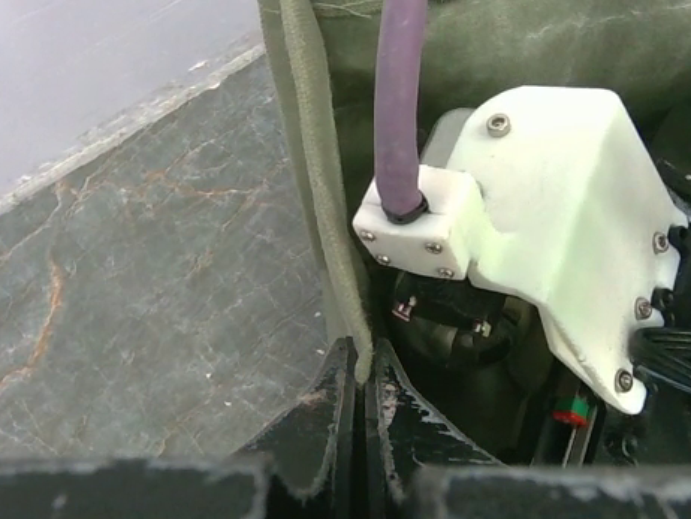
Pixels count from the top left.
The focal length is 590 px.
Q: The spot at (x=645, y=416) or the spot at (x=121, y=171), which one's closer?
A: the spot at (x=645, y=416)
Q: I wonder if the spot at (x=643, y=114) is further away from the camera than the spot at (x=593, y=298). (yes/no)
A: yes
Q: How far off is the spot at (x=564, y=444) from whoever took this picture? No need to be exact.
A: 15 cm
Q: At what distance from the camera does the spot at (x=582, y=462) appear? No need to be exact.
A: 14 cm
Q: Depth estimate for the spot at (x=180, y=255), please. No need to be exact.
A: 44 cm
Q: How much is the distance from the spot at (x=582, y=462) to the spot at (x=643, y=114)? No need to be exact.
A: 13 cm
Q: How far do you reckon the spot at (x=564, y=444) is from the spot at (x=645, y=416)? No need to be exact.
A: 2 cm
